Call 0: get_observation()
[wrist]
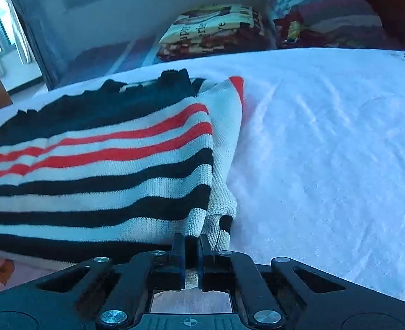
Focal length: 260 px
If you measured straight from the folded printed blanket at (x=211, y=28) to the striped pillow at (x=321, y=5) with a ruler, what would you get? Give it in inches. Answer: My estimate is 20.2 inches.
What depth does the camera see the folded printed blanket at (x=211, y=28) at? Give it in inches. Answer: I'd say 39.9 inches.
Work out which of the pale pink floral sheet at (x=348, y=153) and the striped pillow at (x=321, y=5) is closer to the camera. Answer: Looks like the pale pink floral sheet.
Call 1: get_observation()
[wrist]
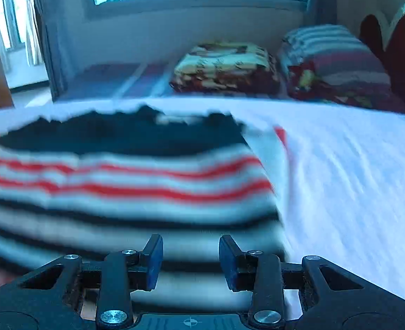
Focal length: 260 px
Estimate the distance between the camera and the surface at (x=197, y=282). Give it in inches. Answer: Somewhere near 6.6 inches.
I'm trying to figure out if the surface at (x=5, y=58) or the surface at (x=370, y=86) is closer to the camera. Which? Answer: The surface at (x=370, y=86) is nearer.
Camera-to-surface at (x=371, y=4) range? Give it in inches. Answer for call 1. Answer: I'd estimate 48.2 inches.
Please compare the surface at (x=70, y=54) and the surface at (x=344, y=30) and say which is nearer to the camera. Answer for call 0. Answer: The surface at (x=344, y=30) is nearer the lens.
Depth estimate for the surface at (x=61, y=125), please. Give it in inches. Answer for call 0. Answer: Roughly 12.1 inches from the viewpoint.
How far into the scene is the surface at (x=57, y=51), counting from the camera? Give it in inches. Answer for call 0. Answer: Somewhere near 59.7 inches.
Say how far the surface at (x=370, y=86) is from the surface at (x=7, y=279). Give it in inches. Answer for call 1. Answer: Best guess: 52.9 inches.
